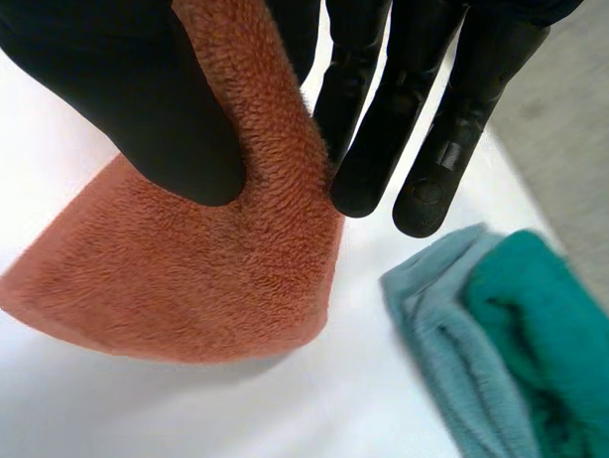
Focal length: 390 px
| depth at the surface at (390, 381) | 33.5 cm |
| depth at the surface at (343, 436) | 29.3 cm |
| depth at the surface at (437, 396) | 35.1 cm |
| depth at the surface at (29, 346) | 21.6 cm |
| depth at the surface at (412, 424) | 33.0 cm |
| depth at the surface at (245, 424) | 26.0 cm |
